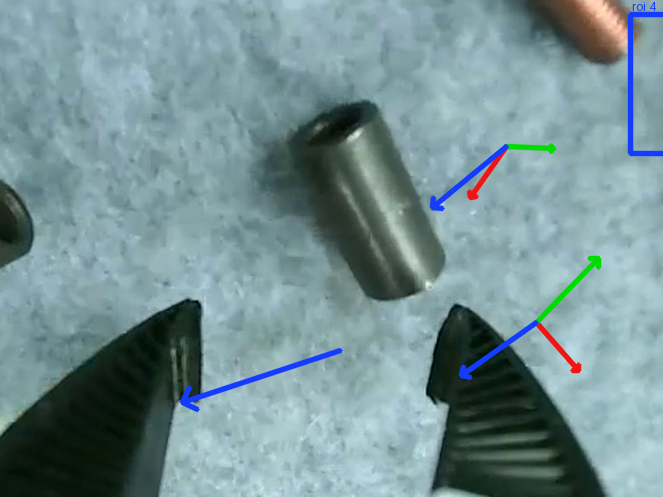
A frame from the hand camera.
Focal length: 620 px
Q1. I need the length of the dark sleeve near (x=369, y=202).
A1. That's around 0.038m.

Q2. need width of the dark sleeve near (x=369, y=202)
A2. 0.017m or so.

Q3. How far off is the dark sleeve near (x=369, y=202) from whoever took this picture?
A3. 0.112m or so.

